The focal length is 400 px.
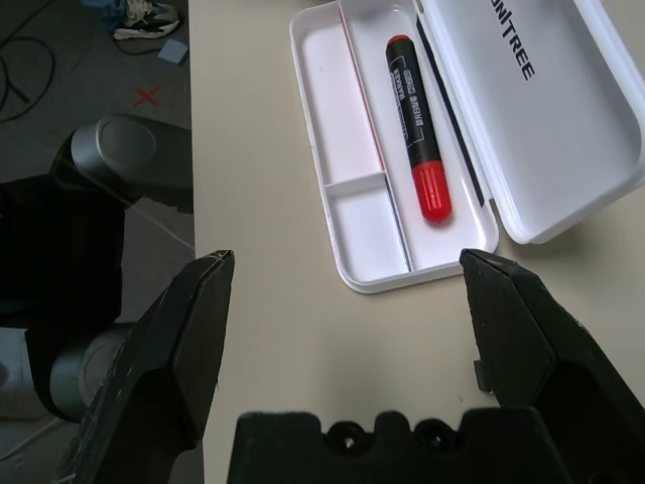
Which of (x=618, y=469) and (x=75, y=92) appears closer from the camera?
(x=618, y=469)

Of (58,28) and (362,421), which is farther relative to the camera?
(58,28)

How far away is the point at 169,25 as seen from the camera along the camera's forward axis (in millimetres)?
1341

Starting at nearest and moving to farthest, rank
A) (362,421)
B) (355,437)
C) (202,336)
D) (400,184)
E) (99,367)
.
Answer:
(355,437)
(202,336)
(362,421)
(400,184)
(99,367)

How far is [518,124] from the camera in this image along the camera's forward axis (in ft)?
0.63

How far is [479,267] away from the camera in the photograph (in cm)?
11.1

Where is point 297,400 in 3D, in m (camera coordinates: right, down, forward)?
(-0.010, 0.084, 0.208)

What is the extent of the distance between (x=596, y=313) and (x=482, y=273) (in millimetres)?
136

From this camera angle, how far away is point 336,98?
259 mm

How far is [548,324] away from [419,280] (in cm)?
13.3

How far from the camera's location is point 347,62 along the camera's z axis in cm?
26.7

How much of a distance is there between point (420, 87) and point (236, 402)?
209mm

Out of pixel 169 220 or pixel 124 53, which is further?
pixel 124 53

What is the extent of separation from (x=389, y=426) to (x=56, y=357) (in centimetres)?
39.5

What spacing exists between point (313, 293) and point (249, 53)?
0.18m

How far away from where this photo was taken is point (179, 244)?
109.7 centimetres

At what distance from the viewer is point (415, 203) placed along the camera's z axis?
0.23 metres

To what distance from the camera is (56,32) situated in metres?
1.45

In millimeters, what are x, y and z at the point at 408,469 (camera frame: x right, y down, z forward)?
(13, 31, 54)

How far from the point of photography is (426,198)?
0.22 metres

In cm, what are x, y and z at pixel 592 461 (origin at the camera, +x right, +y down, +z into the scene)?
(4.9, 3.9, 7.0)

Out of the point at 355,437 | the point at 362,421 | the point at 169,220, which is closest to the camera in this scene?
the point at 355,437

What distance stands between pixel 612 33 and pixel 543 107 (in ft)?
0.13
